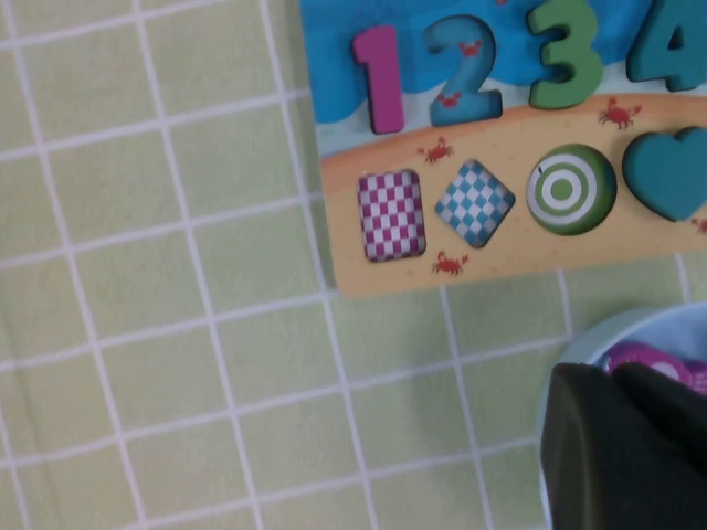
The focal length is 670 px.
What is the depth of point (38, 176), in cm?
25.7
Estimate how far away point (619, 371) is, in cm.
10.9
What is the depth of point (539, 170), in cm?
25.5
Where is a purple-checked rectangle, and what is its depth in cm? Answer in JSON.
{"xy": [391, 214], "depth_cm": 25.5}
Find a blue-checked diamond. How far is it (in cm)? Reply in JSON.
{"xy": [474, 202], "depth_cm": 25.4}
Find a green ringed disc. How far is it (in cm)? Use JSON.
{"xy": [571, 189], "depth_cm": 25.5}
